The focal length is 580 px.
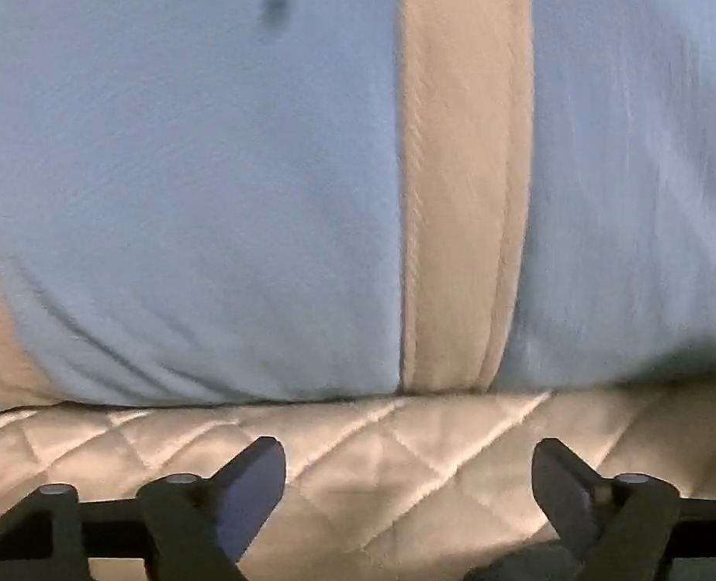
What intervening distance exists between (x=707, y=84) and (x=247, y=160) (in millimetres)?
172

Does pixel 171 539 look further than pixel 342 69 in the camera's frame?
No

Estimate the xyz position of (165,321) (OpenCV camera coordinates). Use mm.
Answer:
(-78, 12, 223)

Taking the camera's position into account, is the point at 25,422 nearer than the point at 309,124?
No

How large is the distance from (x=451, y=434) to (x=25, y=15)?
24.0 cm

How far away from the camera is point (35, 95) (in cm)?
18.2

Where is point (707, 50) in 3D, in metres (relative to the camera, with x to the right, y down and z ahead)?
(0.130, -0.094, 0.176)

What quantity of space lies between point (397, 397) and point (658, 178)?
143 millimetres

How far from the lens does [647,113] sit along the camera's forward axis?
0.183 meters

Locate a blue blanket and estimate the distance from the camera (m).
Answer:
[183,151], 0.192 m

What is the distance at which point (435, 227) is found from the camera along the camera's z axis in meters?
0.202

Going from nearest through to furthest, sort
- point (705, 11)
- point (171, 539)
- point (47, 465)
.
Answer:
point (171, 539) < point (705, 11) < point (47, 465)

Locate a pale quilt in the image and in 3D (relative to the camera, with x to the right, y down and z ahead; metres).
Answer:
[385, 461], at (0.010, 0.069, 0.225)

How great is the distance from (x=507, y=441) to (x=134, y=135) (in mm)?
186

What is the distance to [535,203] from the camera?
7.72 inches

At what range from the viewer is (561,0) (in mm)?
174

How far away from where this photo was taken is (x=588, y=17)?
17.5cm

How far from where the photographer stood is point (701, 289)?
8.11 inches

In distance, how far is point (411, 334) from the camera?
22.9cm
